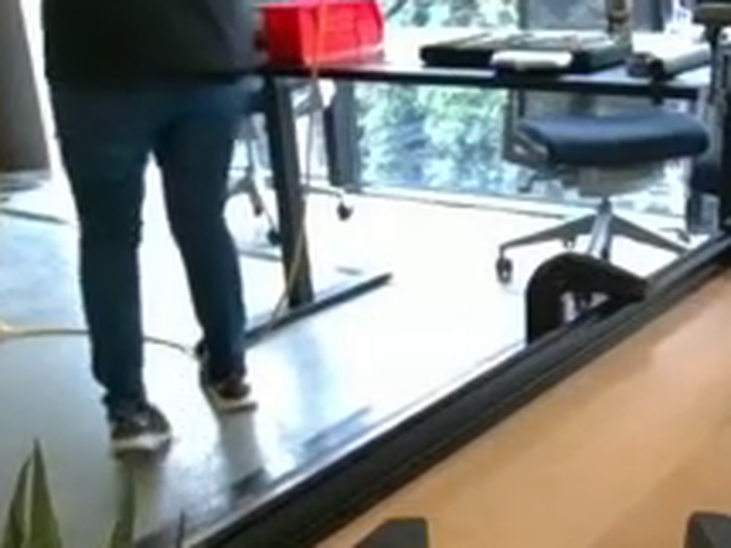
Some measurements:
Which has the lower depth value, the spot at pixel (416, 291) or the spot at pixel (253, 382)? Answer: the spot at pixel (253, 382)
Would the spot at pixel (681, 461) be more than 0.41 m from the camera in this shot? Yes or no? Answer: yes
Looking at this photo, what's the depth of the spot at pixel (239, 39)? Answer: about 2.17 m
Quick one: depth of the spot at pixel (331, 416)? Answer: about 2.56 m
depth from camera for the spot at pixel (596, 457) Answer: about 0.54 m
From the camera, how far is the spot at pixel (722, 491)? Answer: about 0.49 m
How far is the spot at pixel (596, 457) located from the spot at pixel (253, 382)? Answer: about 2.31 m
